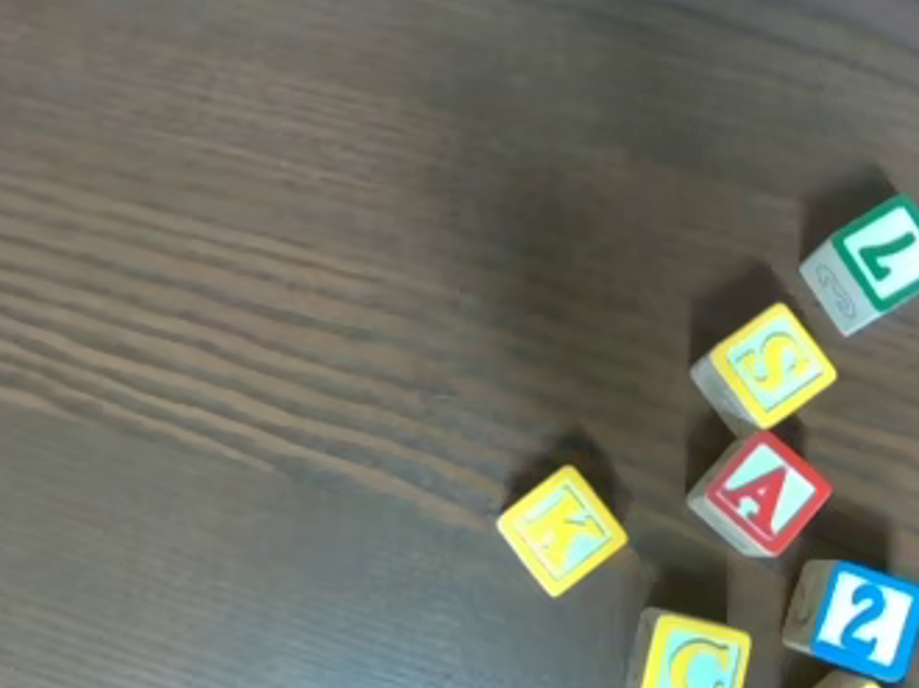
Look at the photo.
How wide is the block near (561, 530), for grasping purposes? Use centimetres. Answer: 3.1cm
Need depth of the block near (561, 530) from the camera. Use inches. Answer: 11.0in
